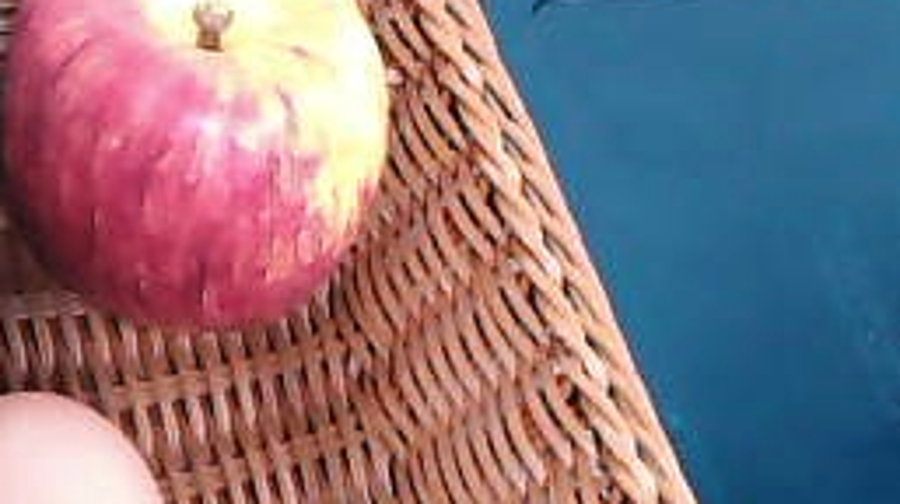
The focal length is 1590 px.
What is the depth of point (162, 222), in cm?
28.1
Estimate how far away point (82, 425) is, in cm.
27.9
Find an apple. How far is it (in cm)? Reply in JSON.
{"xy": [194, 71], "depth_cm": 27.6}
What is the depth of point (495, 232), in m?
0.312
